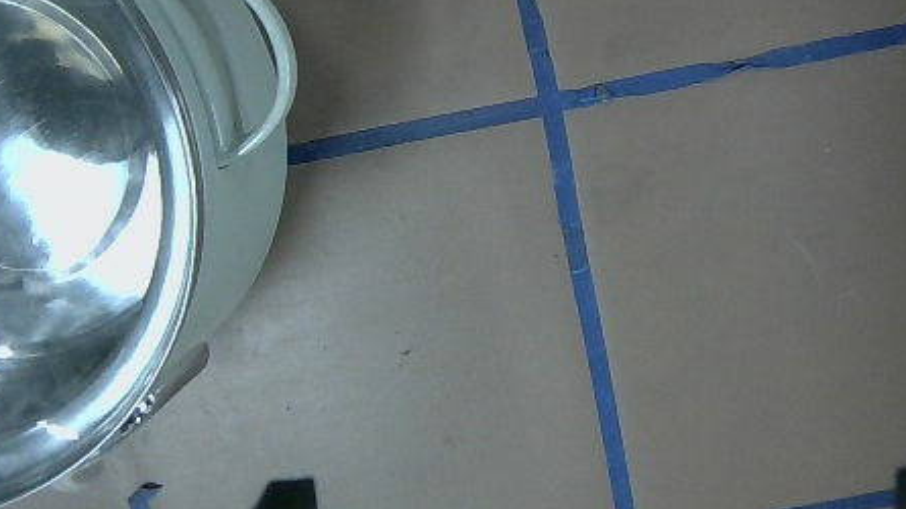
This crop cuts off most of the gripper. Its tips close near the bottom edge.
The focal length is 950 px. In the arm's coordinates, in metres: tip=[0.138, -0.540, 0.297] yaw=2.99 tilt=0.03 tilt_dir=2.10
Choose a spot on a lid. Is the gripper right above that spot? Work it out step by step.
Lid: pixel (33, 165)
Where the gripper would land: (545, 194)
Error right in the image: about -0.223 m
Error up in the image: about 0.026 m
Image right, in the arm's axes = (cos(yaw), sin(yaw)) = (cos(2.99), sin(2.99)) = (-0.989, 0.151)
Image up, in the arm's axes = (-sin(yaw), cos(yaw)) = (-0.151, -0.989)
Move = error right * image right + error up * image up = -0.223 * (-0.989, 0.151) + 0.026 * (-0.151, -0.989) = (0.217, -0.059) m
Target = tip + move = (0.138, -0.540) + (0.217, -0.059) = (0.355, -0.599) m
Length of the move = sqrt(0.217^2 + (-0.059)^2) = 0.225 m
Lined up (within 0.02 m)? 0.225 >= 0.02, so no
